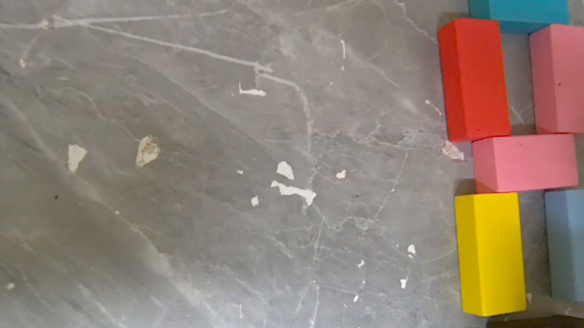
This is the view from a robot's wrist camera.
Is the yellow block @ (488, 212) more than 0.02m wide? True or false? Answer: True
Up or down in the image: which way must the pink block @ (562, 94) move to reach the yellow block @ (488, 212)? Answer: Down
answer left or right: which way must the yellow block @ (488, 212) move to be horizontally centred in the image? Answer: Left
i want the yellow block @ (488, 212) where the light blue block @ (574, 209) is. how far left/right, up/down and forward/back in camera terms? Answer: Right 0.061m, up 0.001m, forward 0.019m
left or right: which way should the pink block @ (562, 94) move to be centred horizontally in the shot? Answer: Left
